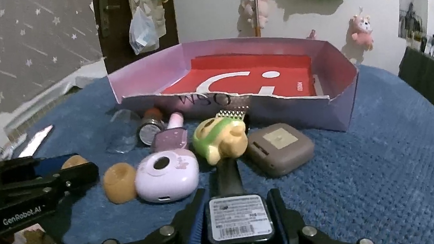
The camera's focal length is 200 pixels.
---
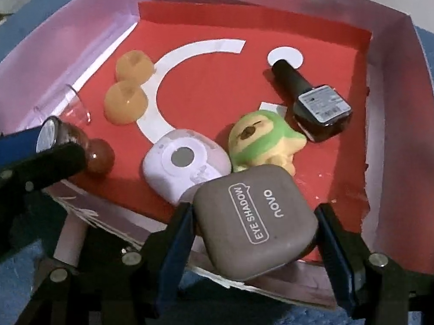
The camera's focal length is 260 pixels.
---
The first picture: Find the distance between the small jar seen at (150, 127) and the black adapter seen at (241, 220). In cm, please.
roughly 14.3cm
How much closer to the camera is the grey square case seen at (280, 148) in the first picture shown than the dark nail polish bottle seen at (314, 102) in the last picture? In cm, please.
2.9cm
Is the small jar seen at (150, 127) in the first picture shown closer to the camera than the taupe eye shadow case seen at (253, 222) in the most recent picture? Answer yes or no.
no
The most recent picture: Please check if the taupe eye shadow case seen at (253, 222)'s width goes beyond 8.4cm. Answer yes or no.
no
